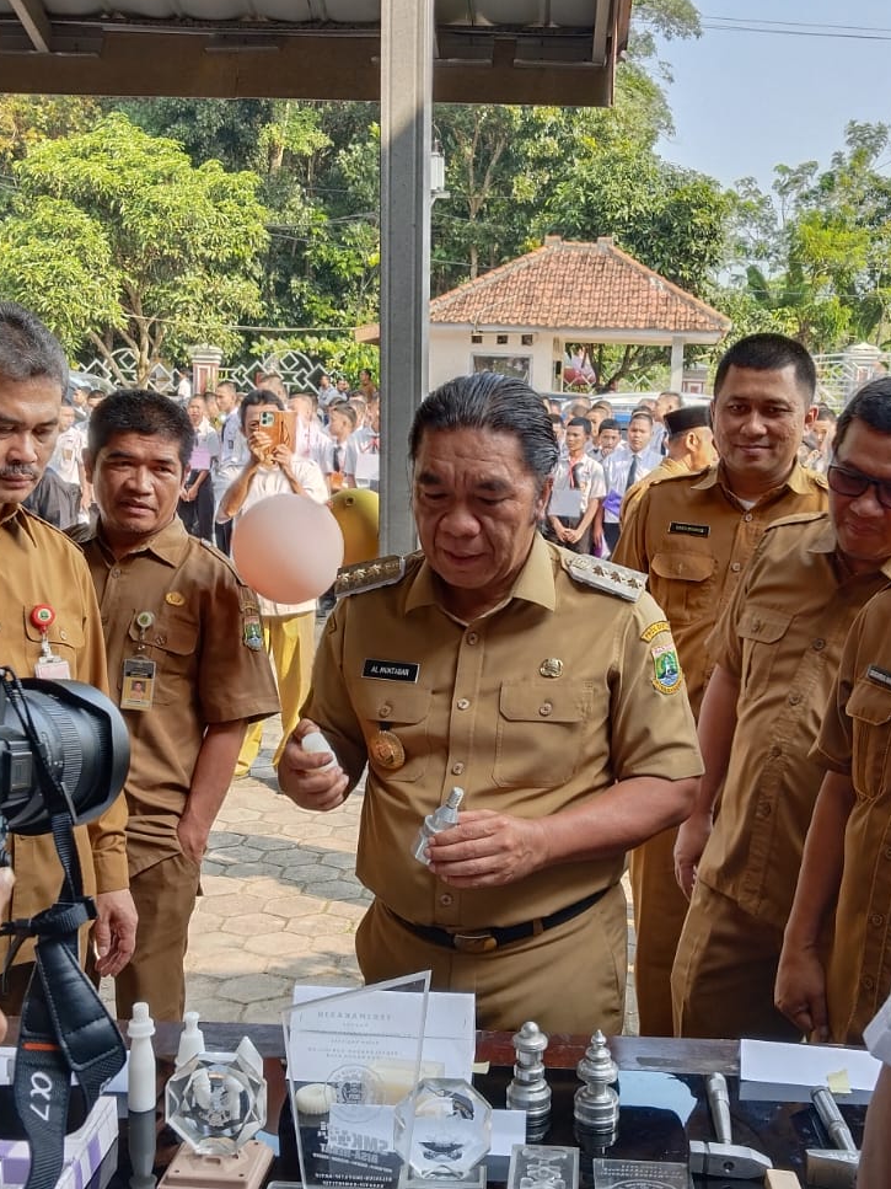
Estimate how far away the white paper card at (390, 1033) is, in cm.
189.0
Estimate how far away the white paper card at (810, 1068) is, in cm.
204.3
